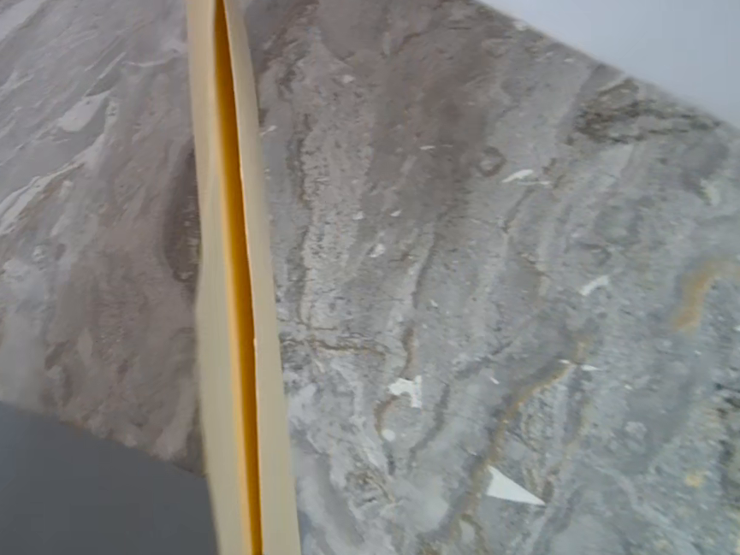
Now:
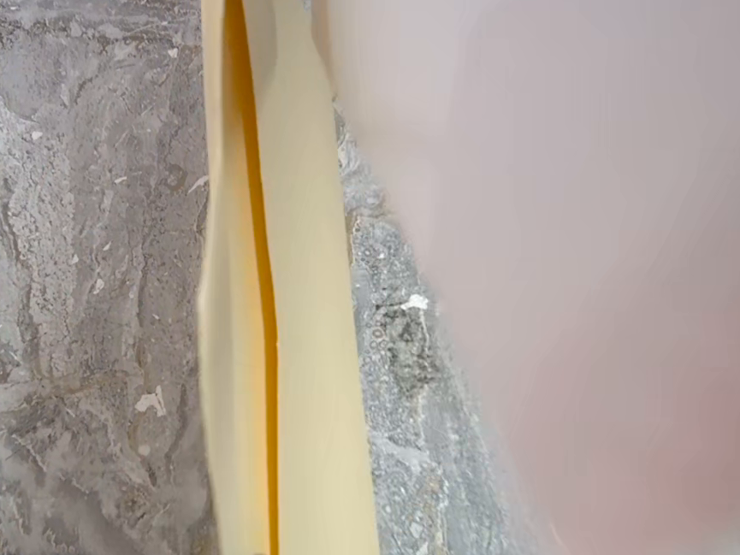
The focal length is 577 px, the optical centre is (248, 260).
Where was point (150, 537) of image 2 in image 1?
[374, 525]
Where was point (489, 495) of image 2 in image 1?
out of view
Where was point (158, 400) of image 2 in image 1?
[416, 390]
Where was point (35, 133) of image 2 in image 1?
[346, 77]
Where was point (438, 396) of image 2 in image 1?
out of view
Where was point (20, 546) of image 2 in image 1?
hidden
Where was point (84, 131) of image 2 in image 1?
[398, 86]
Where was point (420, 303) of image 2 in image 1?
out of view
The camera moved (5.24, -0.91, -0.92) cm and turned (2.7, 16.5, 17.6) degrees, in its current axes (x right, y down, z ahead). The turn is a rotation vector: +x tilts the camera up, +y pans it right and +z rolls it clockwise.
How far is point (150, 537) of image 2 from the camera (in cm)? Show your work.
In image 1: (374, 525)
Lens distortion: small, but non-square pixels can throw off triangulation
Depth by eye: about 23.2 cm
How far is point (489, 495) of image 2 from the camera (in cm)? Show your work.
In image 1: out of view, so can't triangulate
Depth by eye: about 21.9 cm
